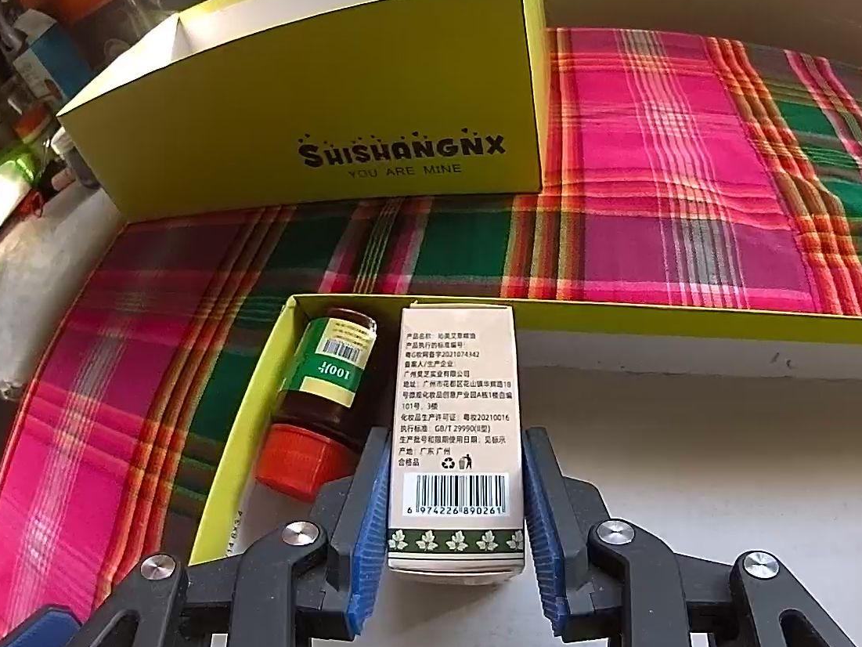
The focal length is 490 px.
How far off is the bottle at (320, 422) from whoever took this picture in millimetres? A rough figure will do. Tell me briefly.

The estimated depth of the bottle at (320, 422) from the camera is 125 mm.

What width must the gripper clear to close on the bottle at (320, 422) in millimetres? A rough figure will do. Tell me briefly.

For the bottle at (320, 422), the width is 28 mm.

